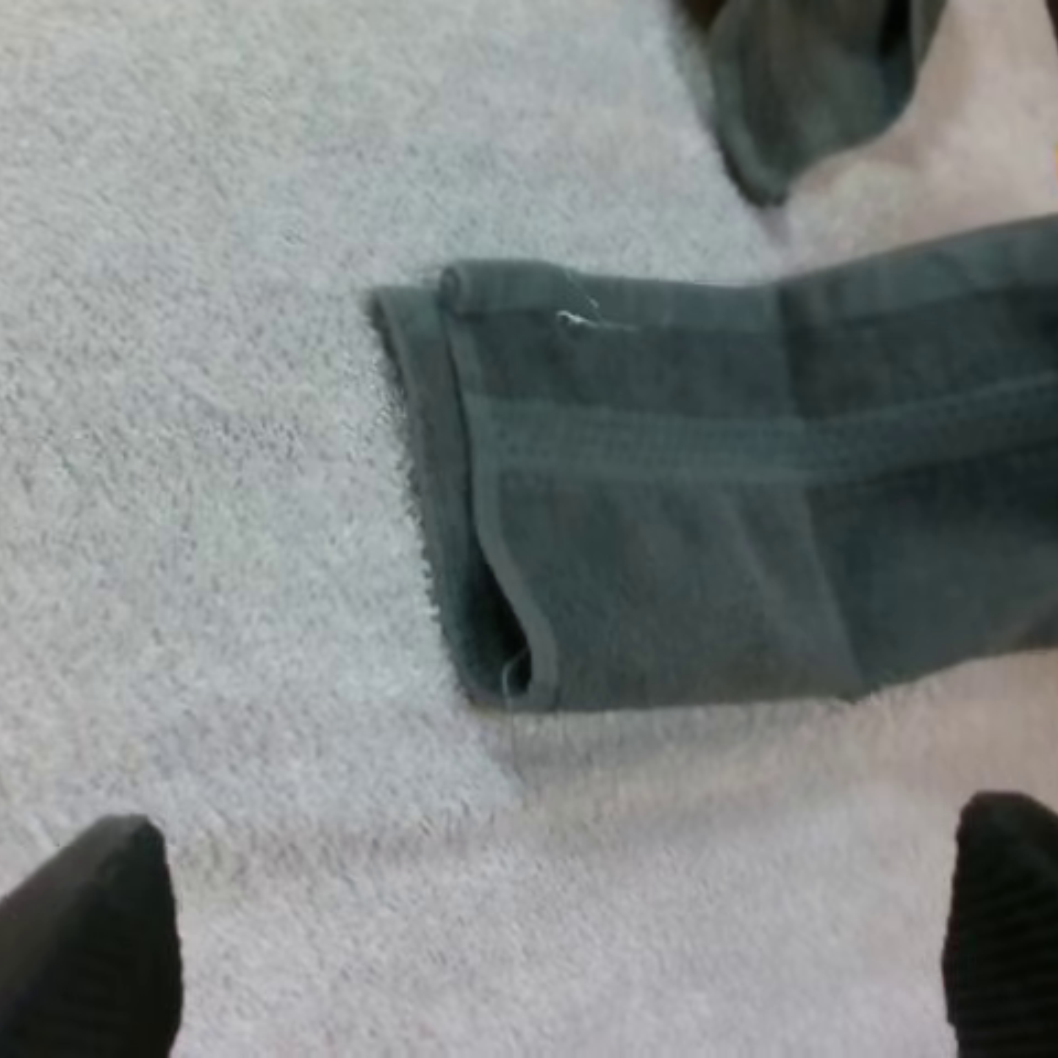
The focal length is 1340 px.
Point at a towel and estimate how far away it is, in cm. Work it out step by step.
Location: (818, 483)
Opposite edges: (783, 282), (815, 693)
Span in the image = sqrt((815 - 783)**2 + (693 - 282)**2) = 412 px
Physical span ~ 14.1 cm
Distance = focal length * physical span / span in the image = 1340 * 14.1 / 412 = 45.9 cm
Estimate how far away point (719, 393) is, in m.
0.429
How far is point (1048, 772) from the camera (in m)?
0.506
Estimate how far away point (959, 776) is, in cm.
47.1
